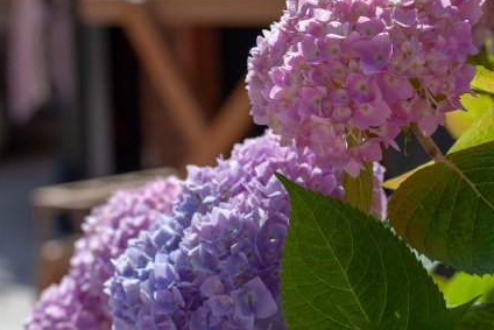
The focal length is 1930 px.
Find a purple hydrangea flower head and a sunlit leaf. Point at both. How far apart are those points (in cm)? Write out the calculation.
Purple hydrangea flower head: pixel (368, 53), depth ~ 113.1 cm
Sunlit leaf: pixel (467, 116), depth ~ 151.6 cm
Gap in the image plane ~ 11.5 cm
Depth gap = 151.6 - 113.1 = 38.5 cm
Total distance = sqrt(gap in the image plane**2 + depth gap**2) = sqrt(11.5**2 + 38.5**2) = 40.2 cm
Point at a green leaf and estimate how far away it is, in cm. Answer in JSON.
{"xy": [360, 188], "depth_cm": 119.9}
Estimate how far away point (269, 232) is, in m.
1.222
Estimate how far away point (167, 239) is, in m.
1.252
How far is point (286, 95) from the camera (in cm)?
115.6
